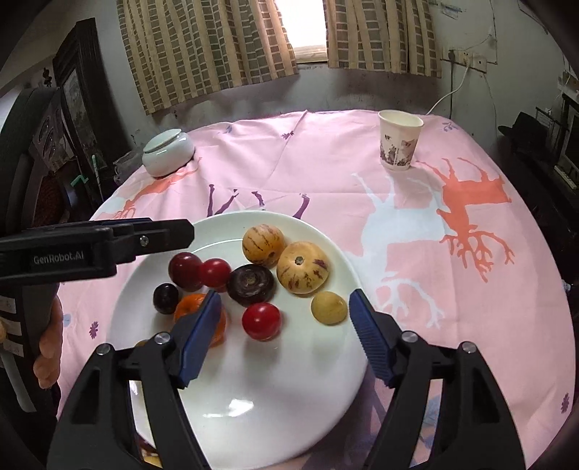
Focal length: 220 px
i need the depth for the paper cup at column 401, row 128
Close to 25.2 centimetres.
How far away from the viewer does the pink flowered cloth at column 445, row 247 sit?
19.5 centimetres from the camera.
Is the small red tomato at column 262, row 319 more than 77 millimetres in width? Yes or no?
no
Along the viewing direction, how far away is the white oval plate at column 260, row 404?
Its depth is about 13.5 centimetres.
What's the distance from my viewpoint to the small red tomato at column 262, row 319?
It's about 16.0 centimetres away.
